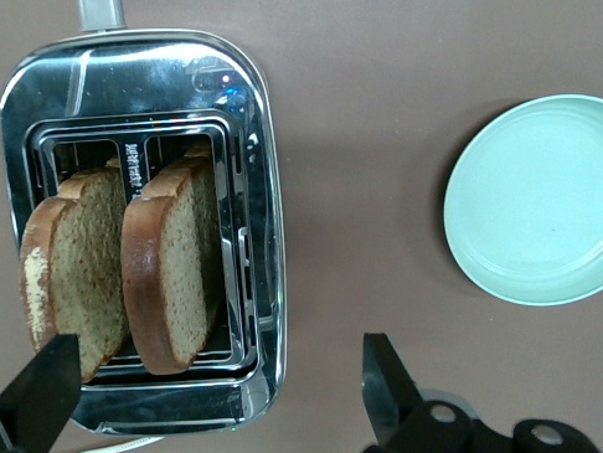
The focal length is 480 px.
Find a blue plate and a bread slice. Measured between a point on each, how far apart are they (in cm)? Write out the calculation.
Blue plate: pixel (545, 196), depth ≈ 44.6 cm
Bread slice: pixel (173, 279), depth ≈ 24.5 cm
Difference across the image ≈ 31.5 cm
Depth difference = 44.6 - 24.5 = 20.1 cm
Distance = sqrt(difference across the image^2 + depth difference^2) = sqrt(31.5^2 + 20.1^2) = 37.4 cm
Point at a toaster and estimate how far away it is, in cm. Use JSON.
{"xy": [107, 93], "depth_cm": 25.4}
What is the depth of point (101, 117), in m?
0.26
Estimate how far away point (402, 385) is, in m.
0.12
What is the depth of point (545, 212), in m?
0.45
